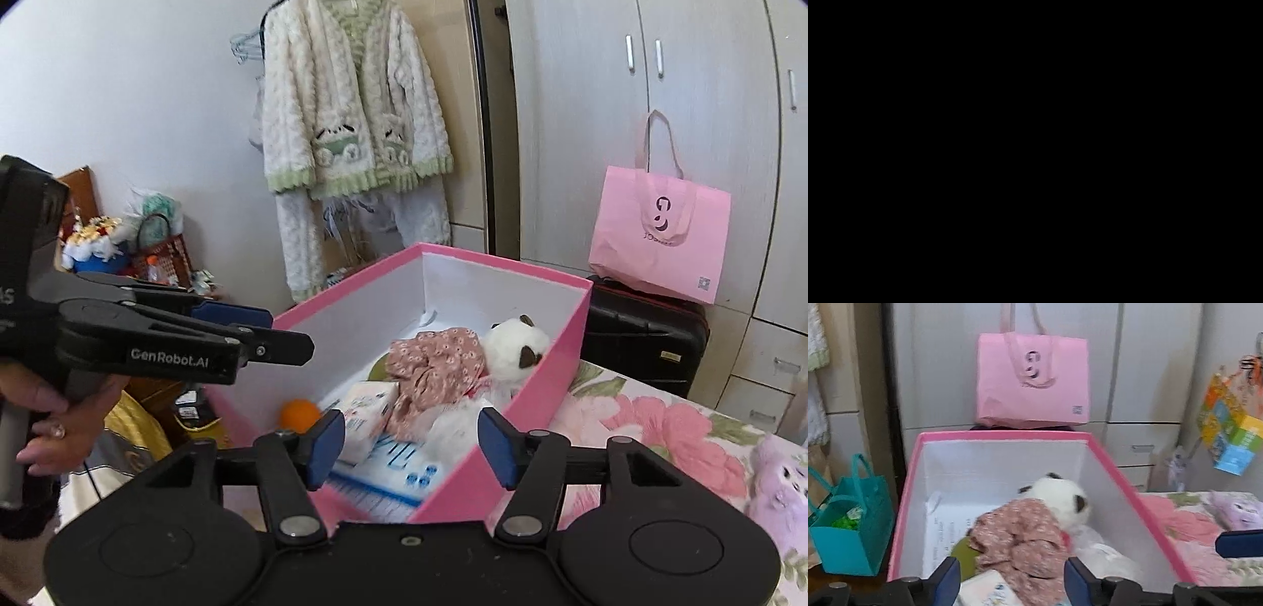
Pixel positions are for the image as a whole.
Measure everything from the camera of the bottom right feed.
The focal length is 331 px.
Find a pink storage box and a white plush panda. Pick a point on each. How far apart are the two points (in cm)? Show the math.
Pink storage box: pixel (1110, 509), depth ≈ 33.2 cm
White plush panda: pixel (1058, 497), depth ≈ 34.6 cm
Offset in the image plane ≈ 5.4 cm
Depth offset = 34.6 - 33.2 = 1.4 cm
Distance = sqrt(offset in the image plane^2 + depth offset^2) = sqrt(5.4^2 + 1.4^2) = 5.6 cm
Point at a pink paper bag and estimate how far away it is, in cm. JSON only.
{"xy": [1032, 377], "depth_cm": 87.2}
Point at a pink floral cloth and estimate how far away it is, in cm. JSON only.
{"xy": [1023, 542], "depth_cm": 29.8}
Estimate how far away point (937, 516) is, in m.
0.403
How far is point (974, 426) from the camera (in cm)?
103.3
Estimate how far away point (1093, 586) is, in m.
0.111
